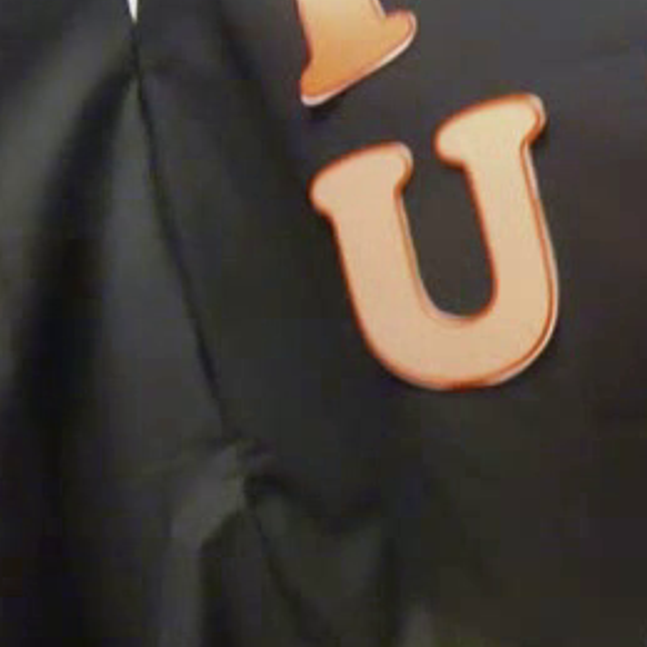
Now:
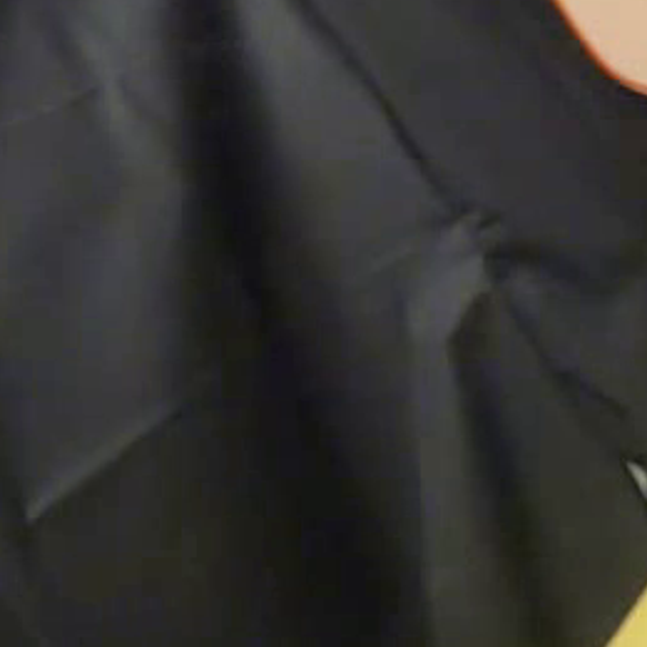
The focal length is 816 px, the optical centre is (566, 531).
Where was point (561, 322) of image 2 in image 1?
[298, 549]
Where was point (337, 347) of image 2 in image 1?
[106, 529]
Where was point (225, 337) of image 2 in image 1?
[19, 501]
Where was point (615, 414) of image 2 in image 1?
[330, 637]
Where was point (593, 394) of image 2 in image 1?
[311, 611]
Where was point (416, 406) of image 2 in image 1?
[159, 594]
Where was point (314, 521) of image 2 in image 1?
out of view
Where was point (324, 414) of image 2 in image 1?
[83, 584]
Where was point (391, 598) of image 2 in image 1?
out of view
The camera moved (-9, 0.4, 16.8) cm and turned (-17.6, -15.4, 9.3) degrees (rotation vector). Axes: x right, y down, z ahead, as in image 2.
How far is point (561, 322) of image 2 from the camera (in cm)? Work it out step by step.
Same point in image 1: (298, 549)
Lens distortion: too large to triangulate
Depth by eye ≈ 95.0 cm
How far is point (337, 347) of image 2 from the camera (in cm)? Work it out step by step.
Same point in image 1: (106, 529)
Lens distortion: too large to triangulate
Depth by eye ≈ 86.9 cm
